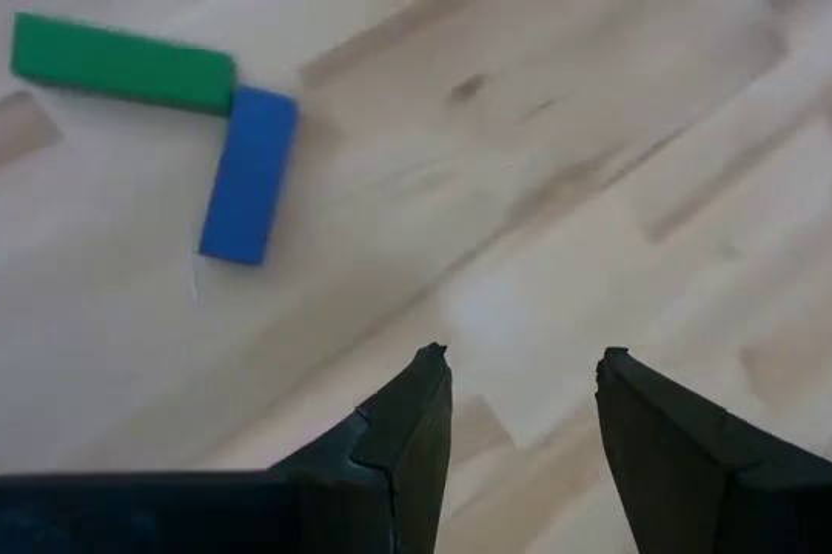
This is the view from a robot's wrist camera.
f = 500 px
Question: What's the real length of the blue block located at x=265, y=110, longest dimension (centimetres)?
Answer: Maybe 7.4 centimetres.

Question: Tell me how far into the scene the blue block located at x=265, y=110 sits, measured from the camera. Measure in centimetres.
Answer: Around 21.2 centimetres.

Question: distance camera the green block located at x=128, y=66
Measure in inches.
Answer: The depth is 7.8 inches.

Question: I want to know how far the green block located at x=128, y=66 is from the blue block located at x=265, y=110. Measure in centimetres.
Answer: I get 5.3 centimetres.

